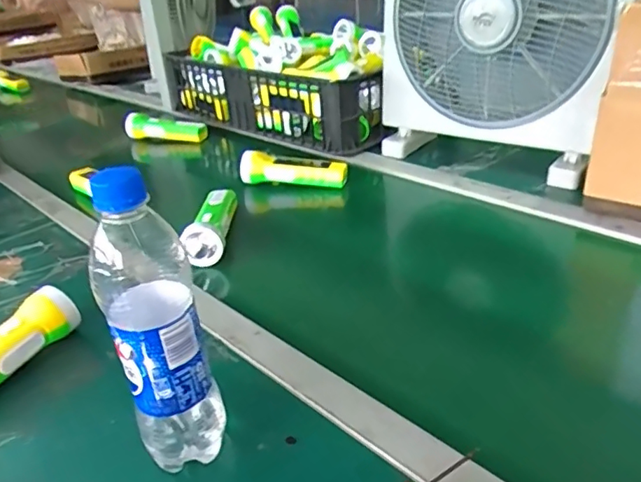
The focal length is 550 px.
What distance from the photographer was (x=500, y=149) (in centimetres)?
100.7

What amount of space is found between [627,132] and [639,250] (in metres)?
0.15

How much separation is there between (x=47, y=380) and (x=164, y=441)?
0.564ft

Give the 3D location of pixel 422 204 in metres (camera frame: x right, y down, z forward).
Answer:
(0.191, -0.069, 1.025)

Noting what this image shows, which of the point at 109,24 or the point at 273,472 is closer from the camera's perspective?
the point at 273,472

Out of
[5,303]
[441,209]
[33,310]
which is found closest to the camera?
[33,310]

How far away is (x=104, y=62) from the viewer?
1652 millimetres

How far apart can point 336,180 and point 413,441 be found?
53.3 cm

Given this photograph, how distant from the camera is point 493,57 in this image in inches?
32.80

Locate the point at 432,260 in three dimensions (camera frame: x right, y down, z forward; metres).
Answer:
(0.217, 0.039, 1.055)

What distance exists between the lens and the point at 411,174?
893mm

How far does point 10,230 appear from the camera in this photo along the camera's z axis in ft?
2.69

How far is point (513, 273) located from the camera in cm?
92.5

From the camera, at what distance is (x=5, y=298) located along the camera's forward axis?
0.65 m

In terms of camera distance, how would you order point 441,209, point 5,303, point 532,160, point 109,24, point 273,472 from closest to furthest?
point 273,472 → point 5,303 → point 532,160 → point 441,209 → point 109,24

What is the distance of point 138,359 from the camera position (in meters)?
0.36

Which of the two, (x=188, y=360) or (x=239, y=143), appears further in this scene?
(x=239, y=143)

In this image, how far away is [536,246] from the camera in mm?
847

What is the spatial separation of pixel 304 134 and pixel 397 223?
0.25m

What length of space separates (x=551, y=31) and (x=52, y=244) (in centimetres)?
77.2

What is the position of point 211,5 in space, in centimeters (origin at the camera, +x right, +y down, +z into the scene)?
(-35.8, -77.2, 179.4)

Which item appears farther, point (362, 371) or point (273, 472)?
point (362, 371)

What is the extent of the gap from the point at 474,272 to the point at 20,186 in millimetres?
819
